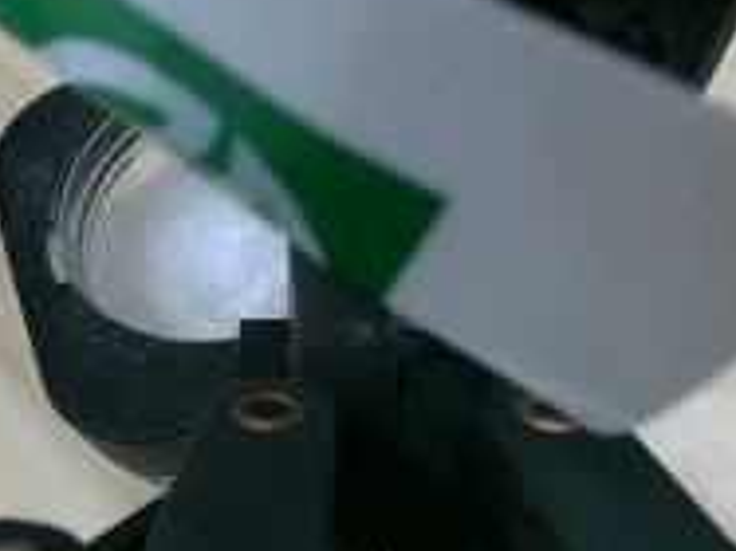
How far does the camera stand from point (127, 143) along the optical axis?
15.4 cm

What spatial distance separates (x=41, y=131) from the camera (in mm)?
144

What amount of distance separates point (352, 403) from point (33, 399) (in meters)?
0.152

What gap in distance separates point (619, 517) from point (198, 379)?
4.8 cm

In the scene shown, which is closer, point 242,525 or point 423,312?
point 242,525

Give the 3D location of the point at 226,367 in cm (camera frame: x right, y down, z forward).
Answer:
(-1.6, 1.0, 9.4)

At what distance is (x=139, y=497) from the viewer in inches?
7.64

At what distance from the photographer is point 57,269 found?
0.130 meters

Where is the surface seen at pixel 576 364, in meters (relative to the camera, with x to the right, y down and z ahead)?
(0.019, 0.008, 0.081)

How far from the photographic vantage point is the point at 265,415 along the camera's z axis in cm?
7.5

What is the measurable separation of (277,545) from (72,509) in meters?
0.153

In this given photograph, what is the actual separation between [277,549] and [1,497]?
0.164 meters

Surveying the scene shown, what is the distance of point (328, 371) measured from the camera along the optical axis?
8.2 centimetres

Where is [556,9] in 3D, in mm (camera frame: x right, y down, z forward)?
(27, -39, 125)

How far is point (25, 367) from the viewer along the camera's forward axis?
21.4cm

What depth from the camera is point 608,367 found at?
8.1 cm

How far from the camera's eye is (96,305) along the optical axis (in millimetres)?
127

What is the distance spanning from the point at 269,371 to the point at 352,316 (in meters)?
0.012
